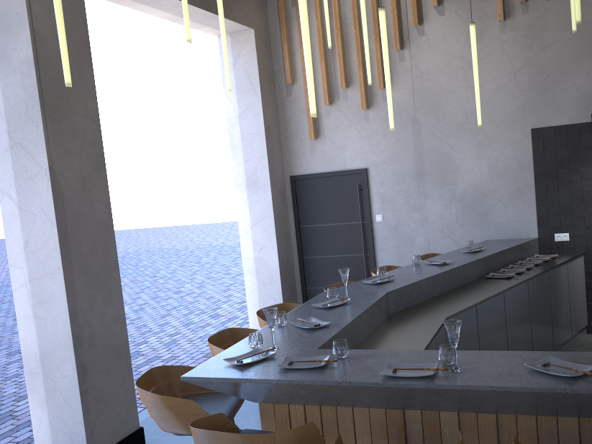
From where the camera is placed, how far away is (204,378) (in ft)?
10.4

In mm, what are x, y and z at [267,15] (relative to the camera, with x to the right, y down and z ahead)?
(-348, -2569, 8005)

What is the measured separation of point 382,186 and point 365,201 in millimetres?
279

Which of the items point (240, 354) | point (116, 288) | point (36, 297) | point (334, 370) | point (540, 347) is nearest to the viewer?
point (334, 370)

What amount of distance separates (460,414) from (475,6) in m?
5.42

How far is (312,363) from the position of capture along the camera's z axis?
3181mm

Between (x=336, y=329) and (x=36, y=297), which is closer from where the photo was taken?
(x=336, y=329)

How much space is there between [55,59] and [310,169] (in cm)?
392

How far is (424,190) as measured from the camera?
7.48 meters

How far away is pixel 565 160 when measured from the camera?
22.4 feet

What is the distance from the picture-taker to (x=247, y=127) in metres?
7.78

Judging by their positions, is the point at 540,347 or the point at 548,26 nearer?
the point at 540,347

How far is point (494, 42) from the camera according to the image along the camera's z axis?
701cm

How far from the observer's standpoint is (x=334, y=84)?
7766mm

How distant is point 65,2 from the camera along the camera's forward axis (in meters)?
4.74

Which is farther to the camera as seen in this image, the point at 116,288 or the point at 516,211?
the point at 516,211

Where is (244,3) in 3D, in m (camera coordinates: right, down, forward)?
(-0.60, -2.52, 7.42)

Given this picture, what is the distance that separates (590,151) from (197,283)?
9109mm

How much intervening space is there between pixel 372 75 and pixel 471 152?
1481 millimetres

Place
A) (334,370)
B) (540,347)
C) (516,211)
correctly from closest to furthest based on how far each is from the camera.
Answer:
(334,370)
(540,347)
(516,211)

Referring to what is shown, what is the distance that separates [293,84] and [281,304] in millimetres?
3717

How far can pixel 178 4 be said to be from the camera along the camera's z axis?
6296mm

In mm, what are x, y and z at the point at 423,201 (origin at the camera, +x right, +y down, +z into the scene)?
(1501, -237, 7495)
